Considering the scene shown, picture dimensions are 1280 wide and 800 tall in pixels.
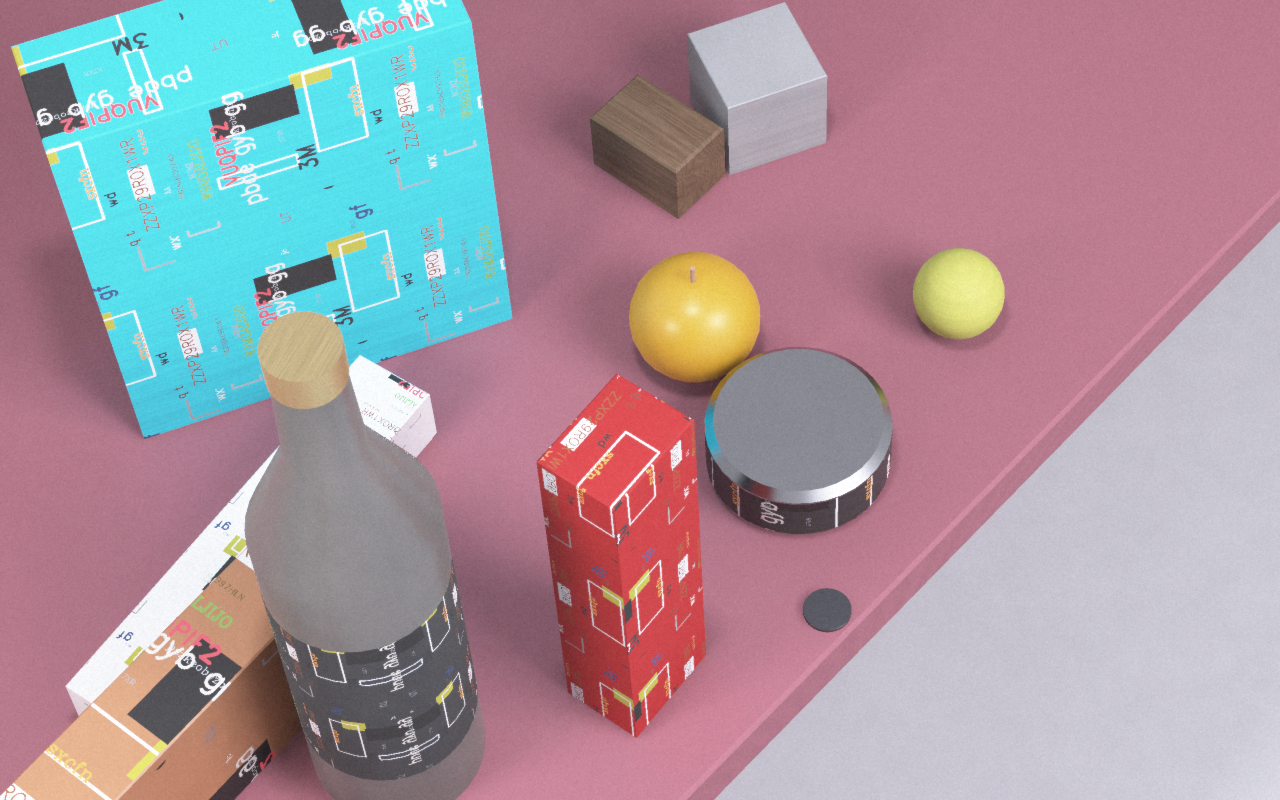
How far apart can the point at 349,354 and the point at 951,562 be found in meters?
0.975

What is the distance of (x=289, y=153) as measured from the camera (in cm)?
120.9

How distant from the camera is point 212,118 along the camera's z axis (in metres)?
1.175

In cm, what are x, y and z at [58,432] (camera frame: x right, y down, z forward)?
(-27.4, 1.5, 133.7)

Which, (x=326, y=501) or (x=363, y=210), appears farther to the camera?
(x=363, y=210)

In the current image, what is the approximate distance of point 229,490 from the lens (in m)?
1.314

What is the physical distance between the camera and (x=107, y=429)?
1.337 m

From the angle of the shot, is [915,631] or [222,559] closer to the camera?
[222,559]

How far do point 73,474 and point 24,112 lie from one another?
22.6 centimetres

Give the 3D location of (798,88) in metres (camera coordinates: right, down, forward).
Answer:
(0.076, -0.150, 1.370)

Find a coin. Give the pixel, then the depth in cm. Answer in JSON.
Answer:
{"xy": [827, 610], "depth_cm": 126.3}

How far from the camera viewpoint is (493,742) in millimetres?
1236

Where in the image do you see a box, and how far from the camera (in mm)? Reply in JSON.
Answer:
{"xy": [270, 183], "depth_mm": 1220}

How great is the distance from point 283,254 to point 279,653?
0.204 metres

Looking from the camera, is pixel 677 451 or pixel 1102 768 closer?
pixel 677 451

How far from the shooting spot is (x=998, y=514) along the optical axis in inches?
88.36

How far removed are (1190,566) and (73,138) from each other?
1264 mm

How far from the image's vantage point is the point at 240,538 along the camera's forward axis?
1260 millimetres

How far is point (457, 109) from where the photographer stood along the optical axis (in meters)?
1.226
